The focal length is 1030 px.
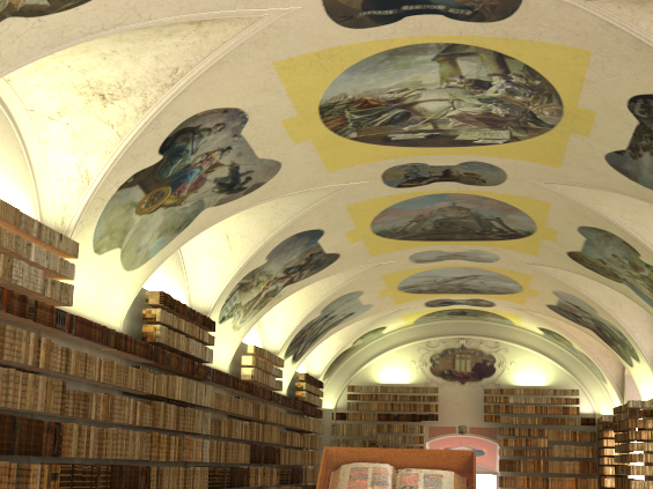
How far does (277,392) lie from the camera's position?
104ft

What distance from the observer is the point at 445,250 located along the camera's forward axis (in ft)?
88.9

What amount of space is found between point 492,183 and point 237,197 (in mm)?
5324

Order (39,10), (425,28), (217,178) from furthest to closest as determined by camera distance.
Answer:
1. (217,178)
2. (425,28)
3. (39,10)

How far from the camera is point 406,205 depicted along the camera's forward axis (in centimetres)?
2238

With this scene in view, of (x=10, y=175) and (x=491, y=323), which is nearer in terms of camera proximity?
(x=10, y=175)

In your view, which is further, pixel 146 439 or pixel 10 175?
pixel 146 439

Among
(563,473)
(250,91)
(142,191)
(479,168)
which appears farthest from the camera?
(563,473)

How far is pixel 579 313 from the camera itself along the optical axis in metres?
31.0

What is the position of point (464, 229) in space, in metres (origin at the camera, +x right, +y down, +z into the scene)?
(3.31, -0.36, 24.70)

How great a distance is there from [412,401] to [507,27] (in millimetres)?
26940

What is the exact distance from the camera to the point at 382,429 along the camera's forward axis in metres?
37.9

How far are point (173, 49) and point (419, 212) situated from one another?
10.9 metres

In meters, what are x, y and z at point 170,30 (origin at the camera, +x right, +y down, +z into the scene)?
(-1.92, -2.64, 12.63)

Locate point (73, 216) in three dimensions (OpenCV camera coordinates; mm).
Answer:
(-3641, -399, 14707)

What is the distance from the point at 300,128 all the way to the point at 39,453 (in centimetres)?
662

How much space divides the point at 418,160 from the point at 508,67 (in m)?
4.82

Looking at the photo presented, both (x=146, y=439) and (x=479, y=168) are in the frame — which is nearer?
(x=146, y=439)

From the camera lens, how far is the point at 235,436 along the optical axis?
2382cm

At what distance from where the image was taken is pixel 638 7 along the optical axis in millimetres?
12043

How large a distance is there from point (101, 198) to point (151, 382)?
417cm

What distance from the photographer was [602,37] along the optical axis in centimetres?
1293

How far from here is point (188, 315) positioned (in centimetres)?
2010
